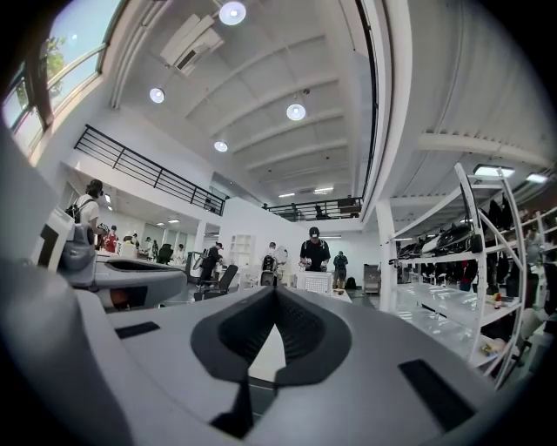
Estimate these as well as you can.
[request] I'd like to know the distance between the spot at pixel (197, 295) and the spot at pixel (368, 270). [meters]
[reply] 6.18 m
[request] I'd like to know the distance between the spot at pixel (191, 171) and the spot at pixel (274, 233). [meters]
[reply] 4.43 m
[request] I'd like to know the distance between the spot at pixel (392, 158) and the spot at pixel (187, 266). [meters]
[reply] 5.87 m
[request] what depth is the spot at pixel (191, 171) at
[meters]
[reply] 4.81 m
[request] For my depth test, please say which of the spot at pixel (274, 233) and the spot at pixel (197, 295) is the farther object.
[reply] The spot at pixel (274, 233)
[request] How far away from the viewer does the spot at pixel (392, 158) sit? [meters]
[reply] 1.31 m
